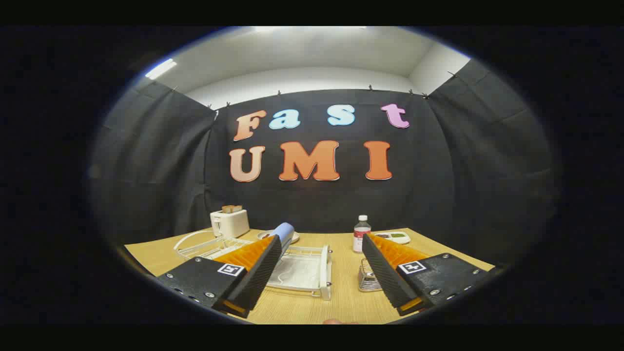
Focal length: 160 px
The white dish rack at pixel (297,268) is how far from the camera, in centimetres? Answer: 41.4 centimetres
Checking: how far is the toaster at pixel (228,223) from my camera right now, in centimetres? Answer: 62.0 centimetres
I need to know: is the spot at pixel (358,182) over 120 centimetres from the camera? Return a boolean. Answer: false
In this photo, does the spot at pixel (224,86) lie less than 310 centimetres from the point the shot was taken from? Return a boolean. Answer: true
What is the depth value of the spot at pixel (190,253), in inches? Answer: 13.2 inches
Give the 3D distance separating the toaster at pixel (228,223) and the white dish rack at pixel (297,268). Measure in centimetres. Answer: 40.2 centimetres
